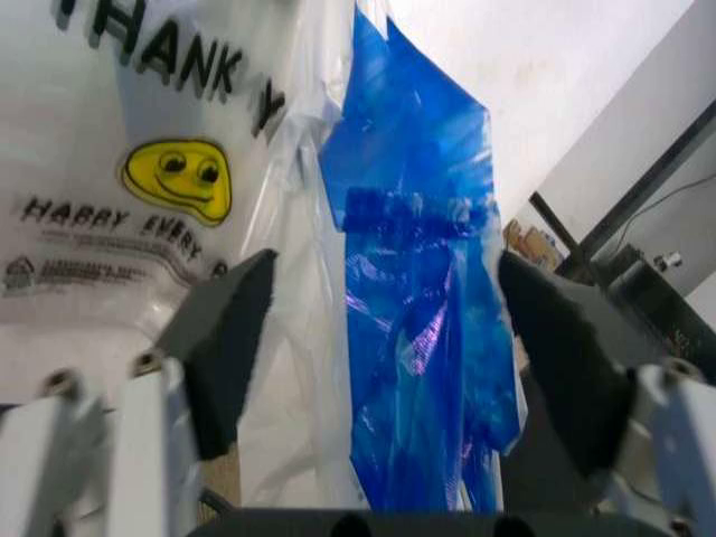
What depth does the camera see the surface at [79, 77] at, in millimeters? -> Close to 249 millimeters.
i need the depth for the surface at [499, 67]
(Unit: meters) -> Looks like 0.442 meters.
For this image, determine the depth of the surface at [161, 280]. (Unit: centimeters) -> Its depth is about 39.2 centimeters.
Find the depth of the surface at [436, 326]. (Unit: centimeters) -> It's roughly 15.7 centimeters from the lens.
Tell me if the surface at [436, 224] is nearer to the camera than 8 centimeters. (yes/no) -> no
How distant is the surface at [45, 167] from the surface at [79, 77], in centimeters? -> Looks like 6.5 centimeters.
